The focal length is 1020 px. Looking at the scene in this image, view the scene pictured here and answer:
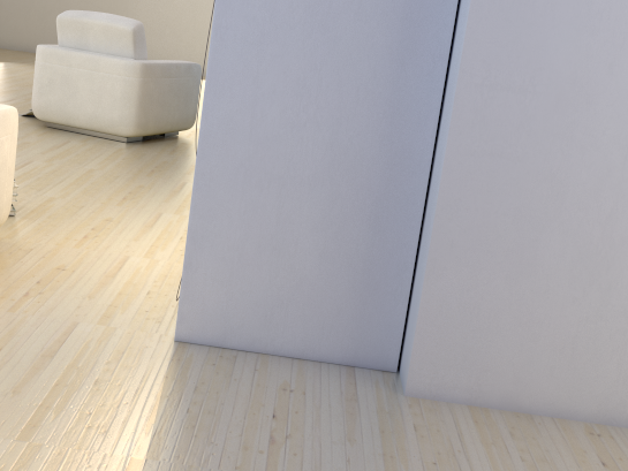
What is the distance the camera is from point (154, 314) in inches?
137

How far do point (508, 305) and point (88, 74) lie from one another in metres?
4.62

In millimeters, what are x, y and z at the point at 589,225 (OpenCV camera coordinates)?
(790, -31, 2973)

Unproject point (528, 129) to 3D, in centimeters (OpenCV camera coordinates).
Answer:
(61, -30, 291)

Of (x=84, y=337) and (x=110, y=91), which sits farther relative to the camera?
(x=110, y=91)

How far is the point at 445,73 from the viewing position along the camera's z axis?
3070 mm

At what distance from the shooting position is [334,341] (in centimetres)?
326

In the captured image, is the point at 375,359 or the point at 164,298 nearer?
the point at 375,359

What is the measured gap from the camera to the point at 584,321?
304cm

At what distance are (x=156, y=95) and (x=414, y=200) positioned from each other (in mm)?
4219

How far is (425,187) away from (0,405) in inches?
55.0

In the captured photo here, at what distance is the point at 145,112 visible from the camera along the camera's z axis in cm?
697

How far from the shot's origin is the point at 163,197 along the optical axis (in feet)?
17.8

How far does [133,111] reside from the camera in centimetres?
688

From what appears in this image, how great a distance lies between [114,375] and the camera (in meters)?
2.90

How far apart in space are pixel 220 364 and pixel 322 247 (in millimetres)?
478

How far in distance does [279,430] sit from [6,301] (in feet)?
3.93

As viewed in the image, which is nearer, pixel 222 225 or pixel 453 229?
pixel 453 229

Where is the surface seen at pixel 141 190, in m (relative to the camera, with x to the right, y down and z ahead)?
(-0.94, -0.24, 5.51)

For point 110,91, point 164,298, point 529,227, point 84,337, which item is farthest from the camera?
point 110,91

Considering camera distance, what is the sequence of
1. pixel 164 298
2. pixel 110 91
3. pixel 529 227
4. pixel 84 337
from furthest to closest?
1. pixel 110 91
2. pixel 164 298
3. pixel 84 337
4. pixel 529 227

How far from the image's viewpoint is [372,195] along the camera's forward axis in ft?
10.3

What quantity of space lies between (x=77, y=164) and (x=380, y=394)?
3.45 m
